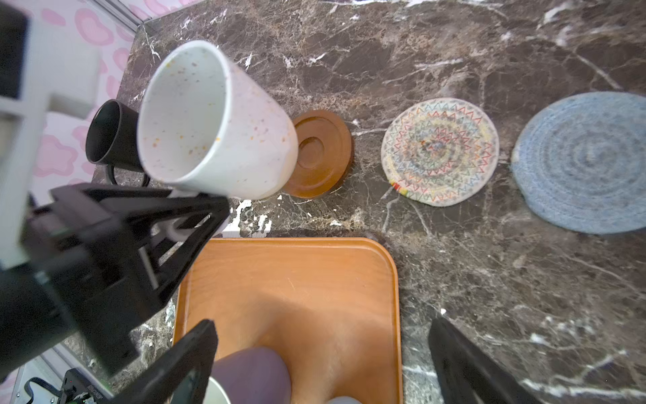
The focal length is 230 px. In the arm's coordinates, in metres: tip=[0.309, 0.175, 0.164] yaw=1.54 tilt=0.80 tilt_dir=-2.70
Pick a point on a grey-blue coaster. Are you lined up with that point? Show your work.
Grey-blue coaster: pixel (579, 150)
Spot straight below the gripper: (382, 288)
Error right in the image ≈ 0.164 m
Error up in the image ≈ 0.106 m
Image right, in the arm's axes = (cos(yaw), sin(yaw)) = (cos(1.54), sin(1.54)) = (0.031, 1.000)
Image up, in the arm's axes = (-sin(yaw), cos(yaw)) = (-1.000, 0.031)
Move = error right × image right + error up × image up = 0.164 × (0.031, 1.000) + 0.106 × (-1.000, 0.031) = (-0.101, 0.167) m
Goal = tip + move = (0.309, 0.175) + (-0.101, 0.167) = (0.208, 0.342) m
Length of the move = √((-0.101)² + 0.167²) = 0.195 m
Lined up (within 0.02 m)? 0.195 ≥ 0.02, so no
